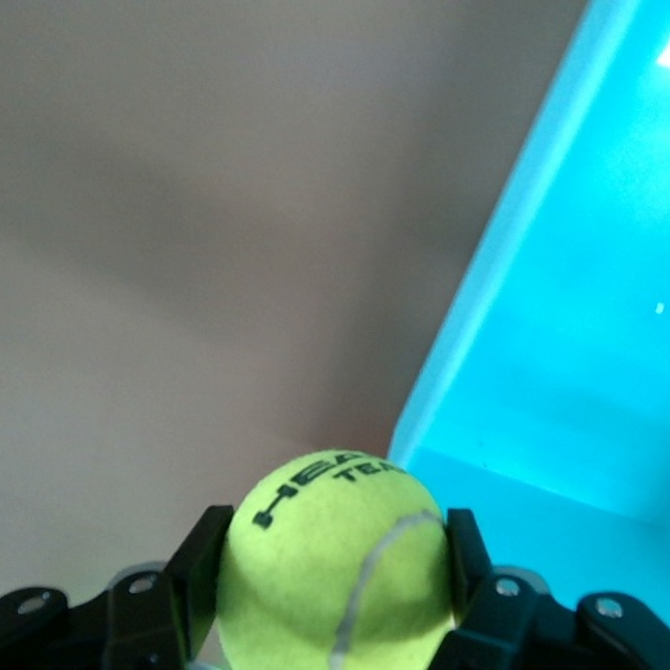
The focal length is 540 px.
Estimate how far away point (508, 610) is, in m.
0.106
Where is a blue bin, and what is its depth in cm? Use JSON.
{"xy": [616, 401], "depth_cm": 35.9}
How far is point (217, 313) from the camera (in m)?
0.344
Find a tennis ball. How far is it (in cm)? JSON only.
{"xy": [334, 582], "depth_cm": 11.5}
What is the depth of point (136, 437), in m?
0.393
